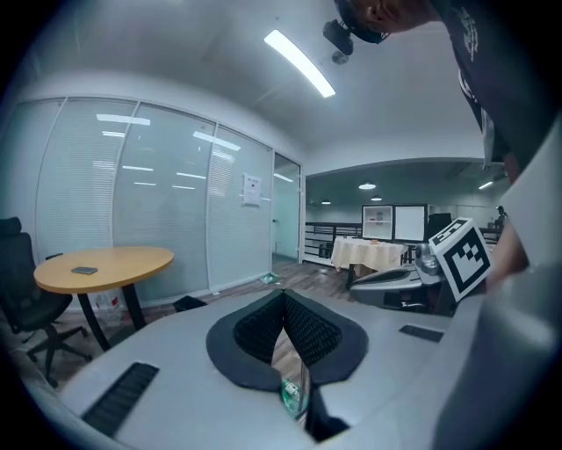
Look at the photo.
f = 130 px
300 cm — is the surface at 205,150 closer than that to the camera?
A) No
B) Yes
B)
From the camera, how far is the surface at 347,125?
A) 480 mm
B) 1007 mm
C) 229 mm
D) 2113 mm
D)
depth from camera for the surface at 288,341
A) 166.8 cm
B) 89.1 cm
B)
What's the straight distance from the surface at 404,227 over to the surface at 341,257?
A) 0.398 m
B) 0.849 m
B)
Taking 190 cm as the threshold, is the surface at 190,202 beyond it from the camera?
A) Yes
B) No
B)
